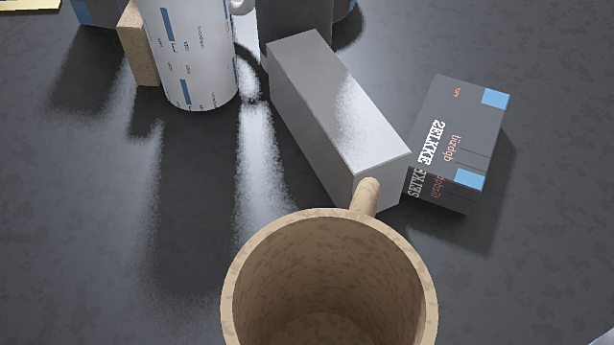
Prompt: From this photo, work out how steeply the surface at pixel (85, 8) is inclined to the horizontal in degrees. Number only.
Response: 90

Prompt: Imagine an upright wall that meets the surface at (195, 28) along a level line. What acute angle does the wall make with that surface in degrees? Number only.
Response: 0

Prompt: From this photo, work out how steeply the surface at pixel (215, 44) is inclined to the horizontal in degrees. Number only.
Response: 90

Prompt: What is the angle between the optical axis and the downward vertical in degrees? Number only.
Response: 36

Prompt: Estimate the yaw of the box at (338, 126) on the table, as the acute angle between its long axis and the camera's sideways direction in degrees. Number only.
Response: 64

